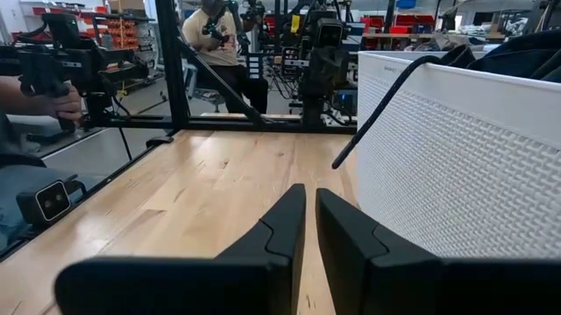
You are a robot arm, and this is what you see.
### Depth of the spot at <150, 131> from the viewer?
(1) 248 centimetres
(2) 140 centimetres
(3) 79 centimetres
3

### Where along the depth axis is the spot at <542, 75>, counting from the camera?
(1) 13 centimetres
(2) 21 centimetres
2

### Estimate the camera's range to the spot at <337, 42>.
(1) 57 centimetres
(2) 85 centimetres
(3) 26 centimetres
(4) 38 centimetres
1

### the camera and the spot at <264, 197> less than 100 centimetres apart?
(1) No
(2) Yes
2

### The spot at <258, 146> or the spot at <487, 93>: which one is nearer the camera?
(1) the spot at <258, 146>
(2) the spot at <487, 93>
2

